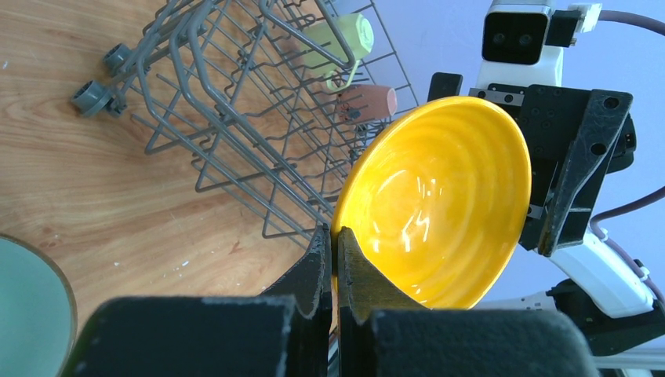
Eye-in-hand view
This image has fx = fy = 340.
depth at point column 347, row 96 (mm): 643
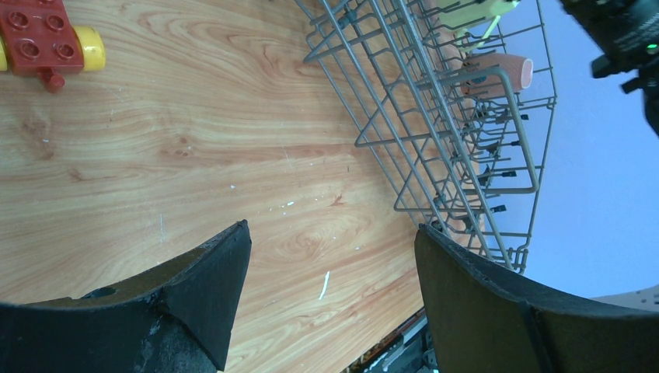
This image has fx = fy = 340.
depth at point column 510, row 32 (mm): 770
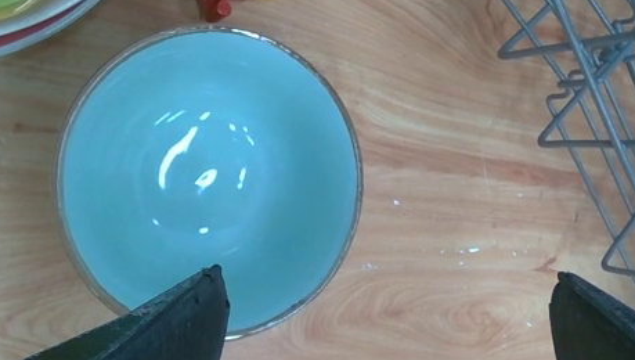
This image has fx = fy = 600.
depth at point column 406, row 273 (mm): 351
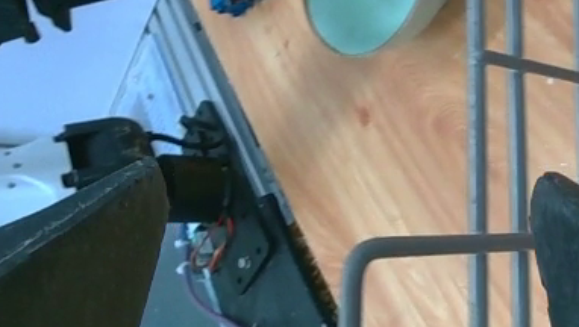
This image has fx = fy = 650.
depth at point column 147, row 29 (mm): 849
